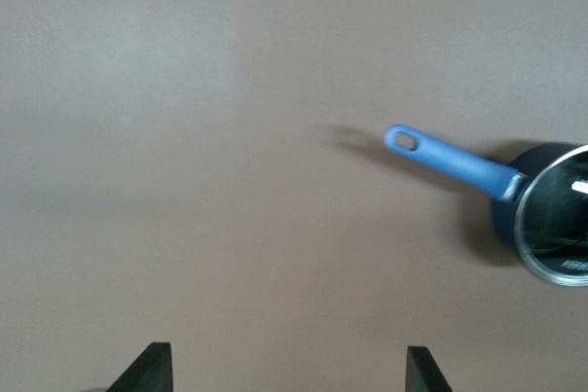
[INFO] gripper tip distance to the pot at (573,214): 41.8 centimeters
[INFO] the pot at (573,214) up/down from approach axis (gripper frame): up 4.1 centimeters
